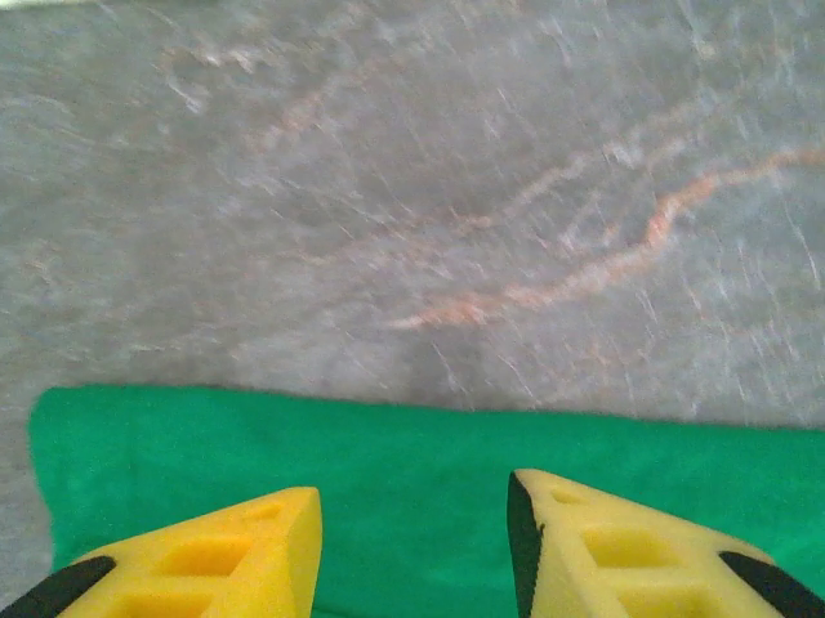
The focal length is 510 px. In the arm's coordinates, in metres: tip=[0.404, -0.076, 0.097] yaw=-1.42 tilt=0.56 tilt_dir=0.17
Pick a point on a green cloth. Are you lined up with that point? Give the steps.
Green cloth: pixel (133, 460)
Going straight down, the gripper lands at: (418, 438)
Error right in the picture ~ -0.096 m
Error up in the picture ~ -0.007 m
Picture right, in the arm's axes = (cos(yaw), sin(yaw)) = (cos(-1.42), sin(-1.42)) = (0.150, -0.989)
Picture up, in the arm's axes = (-sin(yaw), cos(yaw)) = (0.989, 0.150)
Move = error right * picture right + error up * picture up = -0.096 * (0.150, -0.989) + (-0.007) * (0.989, 0.150) = (-0.021, 0.094) m
Target = tip + move = (0.404, -0.076) + (-0.021, 0.094) = (0.383, 0.018) m
Distance to move = sqrt((-0.021)**2 + 0.094**2) = 0.096 m
Lined up (within 0.02 m)? 0.096 >= 0.02, so no
